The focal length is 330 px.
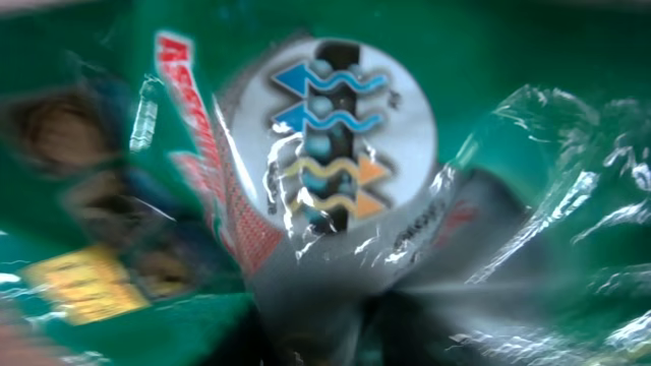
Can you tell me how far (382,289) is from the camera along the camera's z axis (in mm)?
74

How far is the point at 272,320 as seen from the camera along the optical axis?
7.4 centimetres

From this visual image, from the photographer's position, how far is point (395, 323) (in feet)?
0.232
